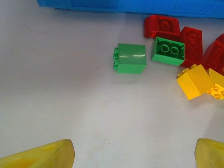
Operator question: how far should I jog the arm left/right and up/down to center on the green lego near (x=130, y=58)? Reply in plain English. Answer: In the wrist camera view, aligning the jaws with the green lego near (x=130, y=58) takes a move of 0.1 in to the left and 0.5 in up.
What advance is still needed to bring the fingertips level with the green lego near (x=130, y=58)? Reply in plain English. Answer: The axial distance from the jaws to the green lego near (x=130, y=58) is 5.6 in.
